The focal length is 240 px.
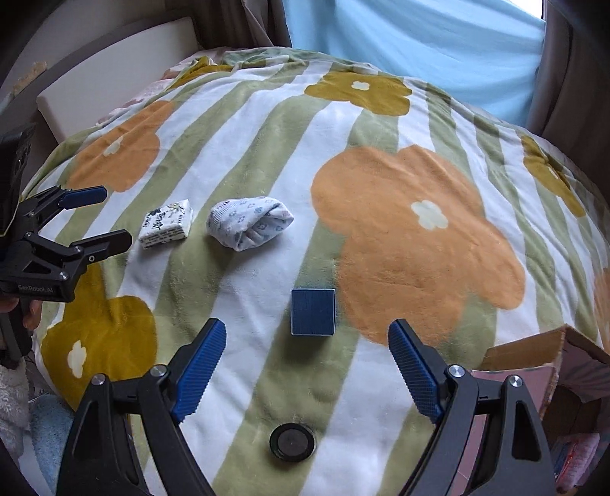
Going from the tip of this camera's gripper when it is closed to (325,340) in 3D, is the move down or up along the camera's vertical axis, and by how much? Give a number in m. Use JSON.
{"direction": "down", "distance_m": 0.034}

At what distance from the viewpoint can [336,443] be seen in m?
0.155

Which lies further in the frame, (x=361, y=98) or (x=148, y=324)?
(x=361, y=98)

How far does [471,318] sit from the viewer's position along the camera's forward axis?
0.178 metres

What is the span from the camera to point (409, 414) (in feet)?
0.514

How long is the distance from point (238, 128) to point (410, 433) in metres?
0.447

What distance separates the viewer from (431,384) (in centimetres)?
6.6

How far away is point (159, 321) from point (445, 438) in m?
0.260

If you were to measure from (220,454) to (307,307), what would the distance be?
0.518ft

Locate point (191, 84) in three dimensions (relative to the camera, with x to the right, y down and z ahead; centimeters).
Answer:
(-25.6, -40.0, 37.0)

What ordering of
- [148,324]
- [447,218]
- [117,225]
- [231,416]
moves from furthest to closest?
[117,225], [447,218], [148,324], [231,416]

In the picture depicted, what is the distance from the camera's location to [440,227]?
8.81 inches

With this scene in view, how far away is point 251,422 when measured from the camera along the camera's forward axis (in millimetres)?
169

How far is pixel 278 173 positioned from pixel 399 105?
0.349 meters

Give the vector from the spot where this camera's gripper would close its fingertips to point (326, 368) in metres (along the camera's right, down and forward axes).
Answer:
(0.018, 0.056, 0.059)

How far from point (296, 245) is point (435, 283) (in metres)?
0.141

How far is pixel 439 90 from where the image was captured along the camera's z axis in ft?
1.430

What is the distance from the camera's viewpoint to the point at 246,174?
27.8cm

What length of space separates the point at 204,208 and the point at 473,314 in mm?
313

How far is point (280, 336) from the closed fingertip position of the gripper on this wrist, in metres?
0.083

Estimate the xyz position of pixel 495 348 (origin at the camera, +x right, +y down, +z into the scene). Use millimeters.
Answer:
(161, 73, 138)

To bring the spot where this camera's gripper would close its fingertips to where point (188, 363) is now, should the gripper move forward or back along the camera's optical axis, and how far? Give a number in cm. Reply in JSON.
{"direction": "back", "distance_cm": 5.3}

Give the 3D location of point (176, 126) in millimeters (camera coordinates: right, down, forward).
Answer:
(-229, -239, 321)

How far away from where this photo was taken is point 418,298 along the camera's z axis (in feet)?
0.644

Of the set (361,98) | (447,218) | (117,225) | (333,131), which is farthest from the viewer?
(361,98)

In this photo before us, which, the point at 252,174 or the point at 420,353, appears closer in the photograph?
the point at 420,353

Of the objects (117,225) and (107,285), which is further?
(117,225)
